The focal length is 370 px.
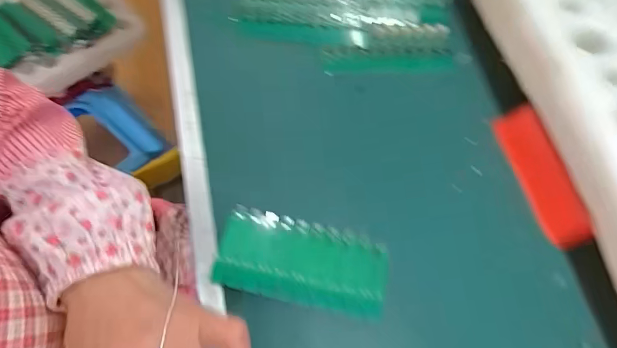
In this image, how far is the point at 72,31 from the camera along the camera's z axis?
619 millimetres

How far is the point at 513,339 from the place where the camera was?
321mm

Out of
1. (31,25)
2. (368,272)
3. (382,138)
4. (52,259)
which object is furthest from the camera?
(31,25)

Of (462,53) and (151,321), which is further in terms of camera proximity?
(462,53)

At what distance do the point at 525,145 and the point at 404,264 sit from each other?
6.14 inches

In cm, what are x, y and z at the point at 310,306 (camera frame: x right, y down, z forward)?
(0.2, 10.5, 29.6)

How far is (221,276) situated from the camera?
299 mm

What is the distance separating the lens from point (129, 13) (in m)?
0.666

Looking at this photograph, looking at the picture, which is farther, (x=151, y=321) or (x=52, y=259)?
(x=52, y=259)

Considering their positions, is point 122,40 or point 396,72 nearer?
point 396,72

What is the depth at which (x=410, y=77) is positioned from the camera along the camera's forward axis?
1.258ft

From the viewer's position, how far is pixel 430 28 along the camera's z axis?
40.8 centimetres

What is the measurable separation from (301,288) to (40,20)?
0.648 meters

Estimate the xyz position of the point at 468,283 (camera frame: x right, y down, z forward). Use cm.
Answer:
(14.7, 10.1, 34.2)

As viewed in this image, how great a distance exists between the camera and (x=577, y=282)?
0.314 m

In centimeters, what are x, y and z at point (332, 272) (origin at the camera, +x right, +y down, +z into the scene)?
(2.0, 8.1, 30.6)

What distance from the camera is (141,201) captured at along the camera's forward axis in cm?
27.3

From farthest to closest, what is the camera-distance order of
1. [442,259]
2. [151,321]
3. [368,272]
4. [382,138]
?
[382,138] > [442,259] > [368,272] > [151,321]

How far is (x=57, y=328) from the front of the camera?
0.784 feet

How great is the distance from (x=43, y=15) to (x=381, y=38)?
0.580 meters

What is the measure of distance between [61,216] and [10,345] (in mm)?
73

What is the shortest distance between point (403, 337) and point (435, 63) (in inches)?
10.90

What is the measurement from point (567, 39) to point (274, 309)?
1.020 feet
